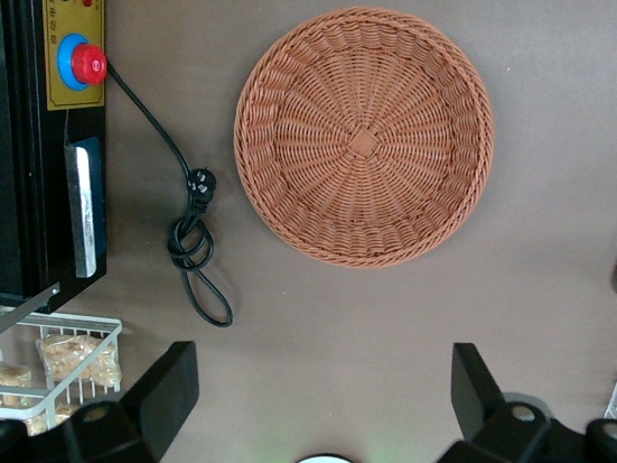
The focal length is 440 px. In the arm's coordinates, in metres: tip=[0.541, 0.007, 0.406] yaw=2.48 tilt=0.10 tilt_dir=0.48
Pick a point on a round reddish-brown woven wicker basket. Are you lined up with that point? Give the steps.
Round reddish-brown woven wicker basket: pixel (363, 141)
Spot straight below the gripper: (361, 172)
Offset right in the image ≈ 0.003 m
Offset up in the image ≈ 0.039 m
Image right, in the arm's axes = (cos(yaw), sin(yaw)) = (cos(2.48), sin(2.48)) = (-0.789, 0.614)
Image up, in the arm's axes = (-sin(yaw), cos(yaw)) = (-0.614, -0.789)
Move = offset right * image right + offset up * image up = 0.003 * (-0.789, 0.614) + 0.039 * (-0.614, -0.789) = (-0.026, -0.029) m
New position = tip + move = (0.541, 0.007) + (-0.026, -0.029) = (0.515, -0.022) m
Distance to move = sqrt((-0.026)^2 + (-0.029)^2) = 0.039 m
Lined up (within 0.02 m)? 0.039 >= 0.02, so no
